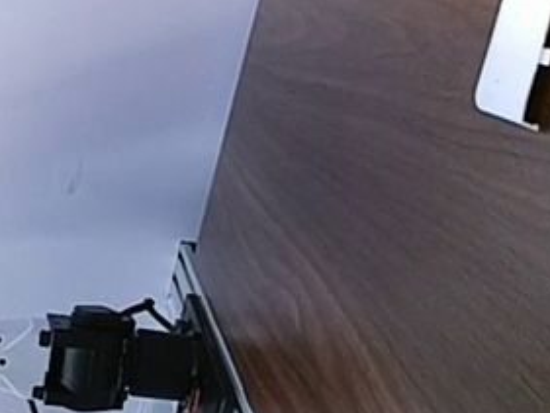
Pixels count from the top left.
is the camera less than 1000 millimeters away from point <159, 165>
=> Yes.
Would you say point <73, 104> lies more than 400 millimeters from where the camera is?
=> Yes.
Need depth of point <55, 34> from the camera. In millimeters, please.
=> ~661 millimeters.
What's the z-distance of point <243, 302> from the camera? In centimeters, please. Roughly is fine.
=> ~53 centimeters.
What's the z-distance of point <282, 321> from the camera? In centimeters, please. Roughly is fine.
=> ~44 centimeters.
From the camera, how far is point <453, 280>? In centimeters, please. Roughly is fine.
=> ~27 centimeters.
